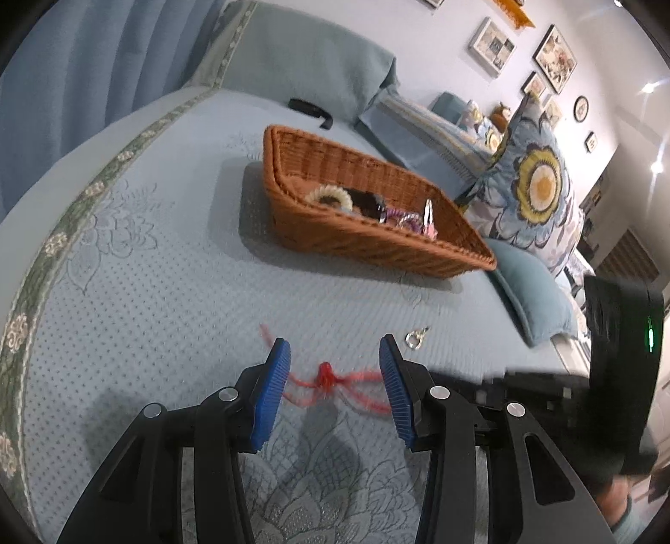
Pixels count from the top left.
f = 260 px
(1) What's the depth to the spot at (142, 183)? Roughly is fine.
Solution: 21 centimeters
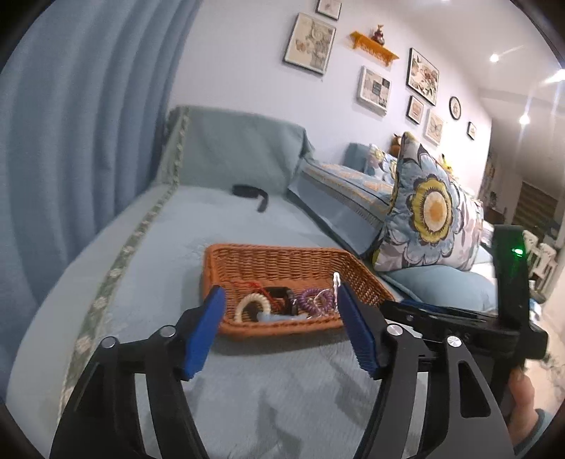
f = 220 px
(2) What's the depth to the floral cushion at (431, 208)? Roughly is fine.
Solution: 46 centimeters
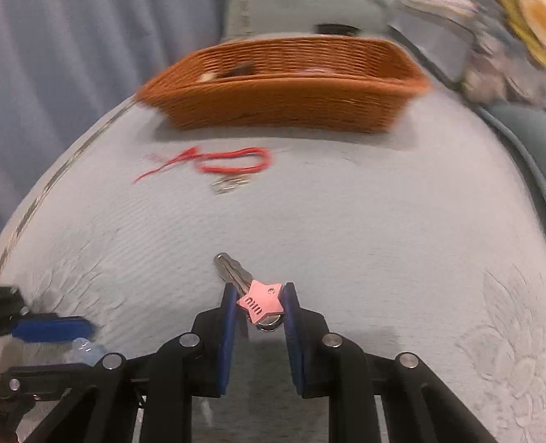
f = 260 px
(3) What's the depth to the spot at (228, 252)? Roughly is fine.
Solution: 15 centimeters
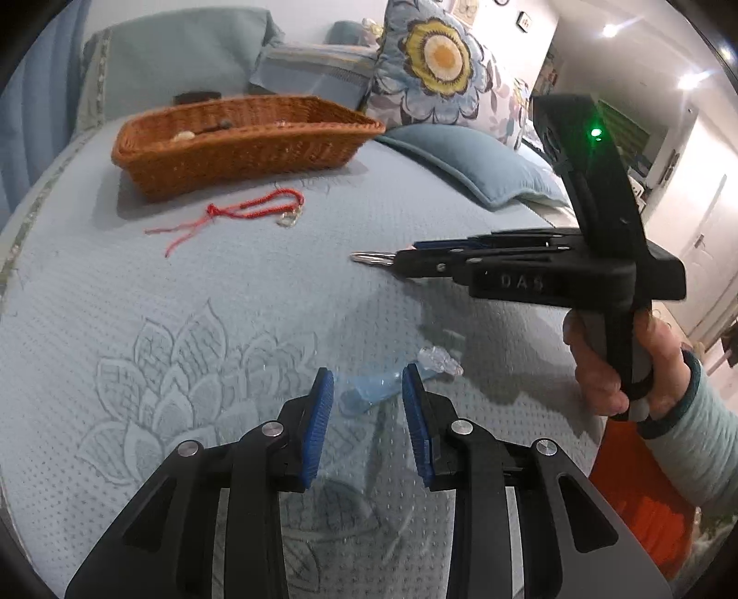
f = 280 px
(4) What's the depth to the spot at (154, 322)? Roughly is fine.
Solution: 13 centimeters
